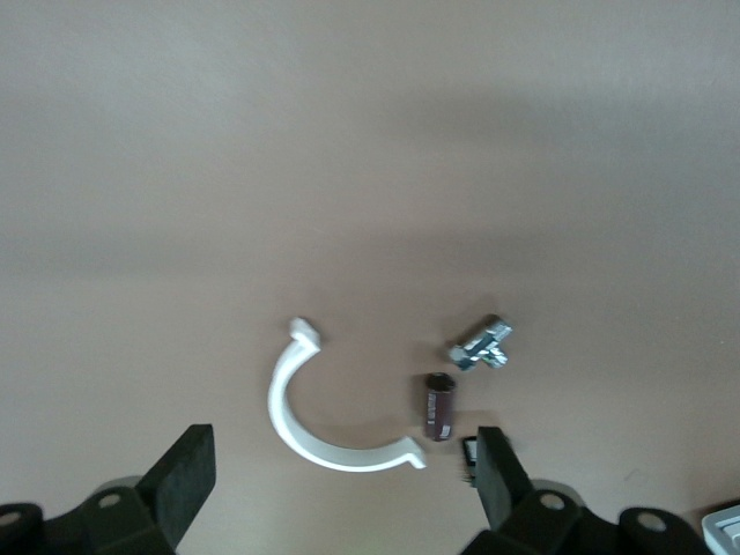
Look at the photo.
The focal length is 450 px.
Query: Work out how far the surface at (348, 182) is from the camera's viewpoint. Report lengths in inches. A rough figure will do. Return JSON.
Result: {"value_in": 14}
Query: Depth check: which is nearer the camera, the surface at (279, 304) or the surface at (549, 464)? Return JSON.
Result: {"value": "surface at (279, 304)"}
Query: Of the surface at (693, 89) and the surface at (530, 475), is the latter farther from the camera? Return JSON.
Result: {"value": true}
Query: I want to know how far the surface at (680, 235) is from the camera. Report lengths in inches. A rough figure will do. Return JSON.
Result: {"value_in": 15}
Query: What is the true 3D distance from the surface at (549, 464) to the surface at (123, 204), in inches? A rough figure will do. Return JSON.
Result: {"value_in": 19}
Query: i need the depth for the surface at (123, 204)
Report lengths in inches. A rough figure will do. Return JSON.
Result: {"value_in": 14}
